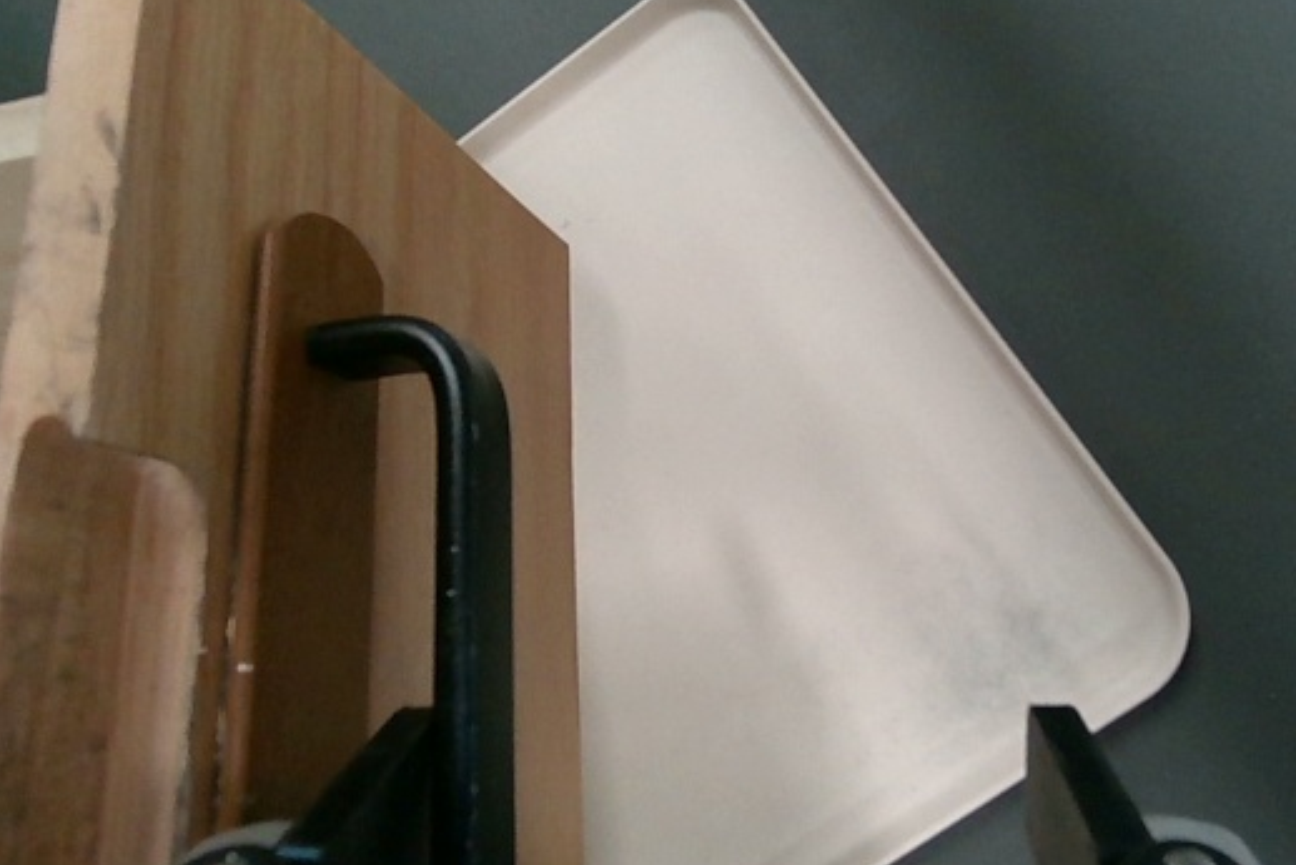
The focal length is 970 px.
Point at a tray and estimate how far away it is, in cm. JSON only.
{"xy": [856, 547], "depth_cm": 39.5}
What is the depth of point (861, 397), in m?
0.410
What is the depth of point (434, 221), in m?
0.211
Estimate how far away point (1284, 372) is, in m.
0.368
